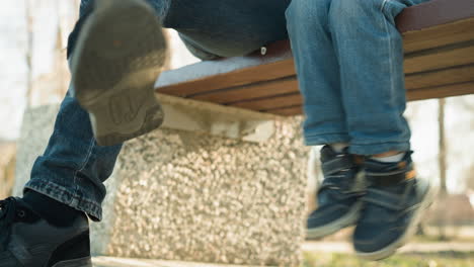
(1) With the gripper opened to 10 millimetres, will the sneaker velcro strap located at (383, 198) fit between the fingers? Answer in JSON.
Solution: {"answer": false}
(2) Estimate how far from the lens the shoe sole located at (407, 232) is. (Unit: mm) Answer in JSON.
Solution: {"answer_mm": 1132}
